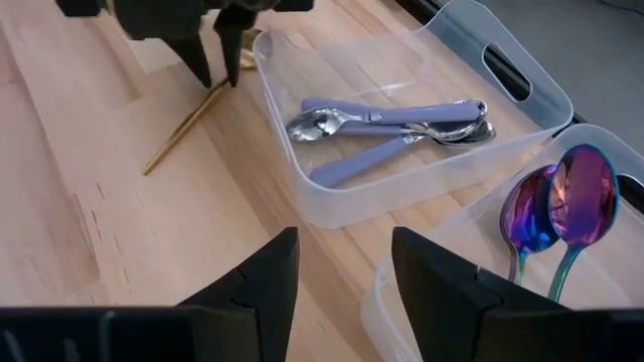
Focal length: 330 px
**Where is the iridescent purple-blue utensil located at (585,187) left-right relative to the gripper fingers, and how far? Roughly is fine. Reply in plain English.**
My estimate is 16 cm to the right.

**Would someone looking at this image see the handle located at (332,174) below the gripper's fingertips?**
No.

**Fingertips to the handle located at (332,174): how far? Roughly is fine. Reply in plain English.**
That's about 16 cm.

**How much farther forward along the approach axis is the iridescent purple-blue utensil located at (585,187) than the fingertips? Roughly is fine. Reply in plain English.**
10 cm from the fingertips.

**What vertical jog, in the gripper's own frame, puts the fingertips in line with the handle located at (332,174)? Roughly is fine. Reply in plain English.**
The gripper should go 3 cm down.

